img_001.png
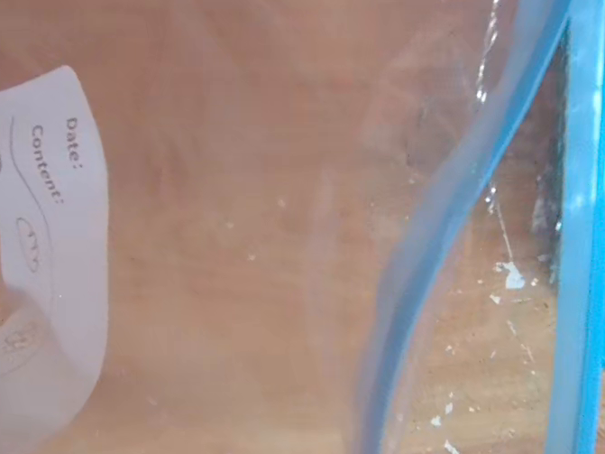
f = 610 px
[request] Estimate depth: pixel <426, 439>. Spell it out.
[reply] Twenty-eight centimetres.
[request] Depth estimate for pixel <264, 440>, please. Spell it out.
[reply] Twenty-eight centimetres.
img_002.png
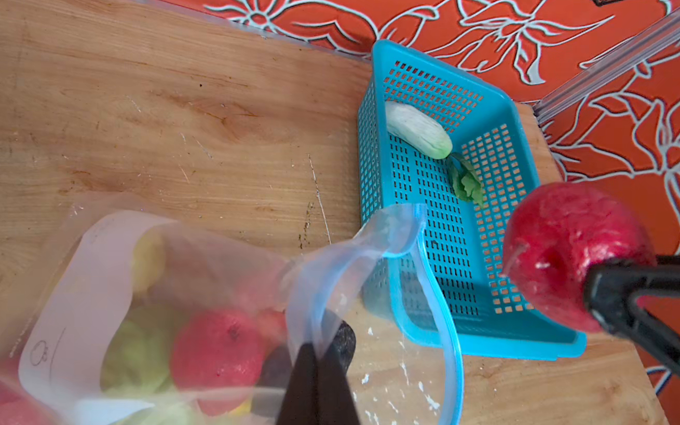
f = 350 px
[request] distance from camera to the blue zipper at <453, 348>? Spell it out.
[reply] Fifteen centimetres.
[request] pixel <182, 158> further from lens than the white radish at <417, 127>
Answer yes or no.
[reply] No.
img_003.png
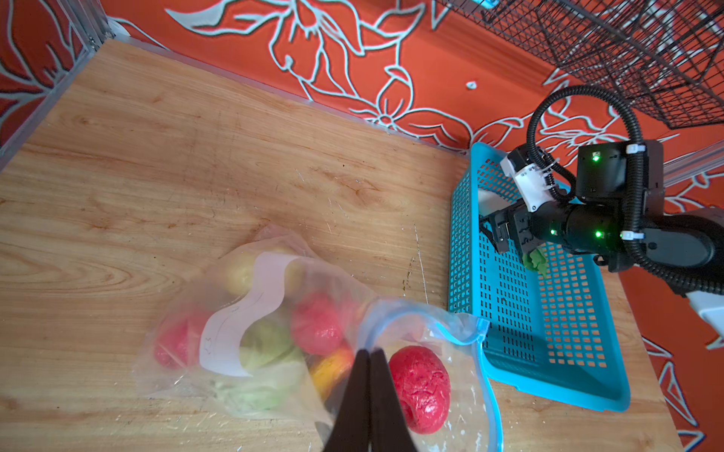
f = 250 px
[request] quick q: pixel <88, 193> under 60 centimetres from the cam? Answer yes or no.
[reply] Yes.
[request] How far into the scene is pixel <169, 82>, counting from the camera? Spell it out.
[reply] Forty-one centimetres.
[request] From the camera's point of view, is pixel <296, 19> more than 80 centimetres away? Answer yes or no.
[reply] No.
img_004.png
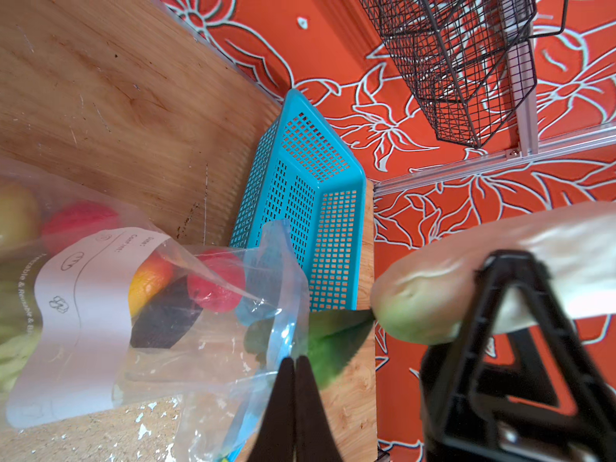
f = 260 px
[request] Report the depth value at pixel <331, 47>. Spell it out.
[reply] Forty-five centimetres.
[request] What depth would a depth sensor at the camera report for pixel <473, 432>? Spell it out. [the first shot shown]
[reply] Twenty-eight centimetres.
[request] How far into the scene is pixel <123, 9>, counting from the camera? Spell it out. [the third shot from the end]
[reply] Forty centimetres.
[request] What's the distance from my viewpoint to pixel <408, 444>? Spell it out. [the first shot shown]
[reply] Twenty-eight centimetres.
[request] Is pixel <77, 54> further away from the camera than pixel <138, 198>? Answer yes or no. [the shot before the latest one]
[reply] Yes.
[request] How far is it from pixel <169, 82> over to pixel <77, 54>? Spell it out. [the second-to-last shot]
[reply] Fifteen centimetres.
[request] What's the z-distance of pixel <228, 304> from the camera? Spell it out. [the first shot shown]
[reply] Twenty-nine centimetres.
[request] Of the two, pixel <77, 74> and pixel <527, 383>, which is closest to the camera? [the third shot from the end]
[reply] Pixel <77, 74>.
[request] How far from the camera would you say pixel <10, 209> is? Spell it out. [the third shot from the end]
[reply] Twenty-nine centimetres.
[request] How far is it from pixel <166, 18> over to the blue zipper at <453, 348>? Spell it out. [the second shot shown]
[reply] Forty-nine centimetres.
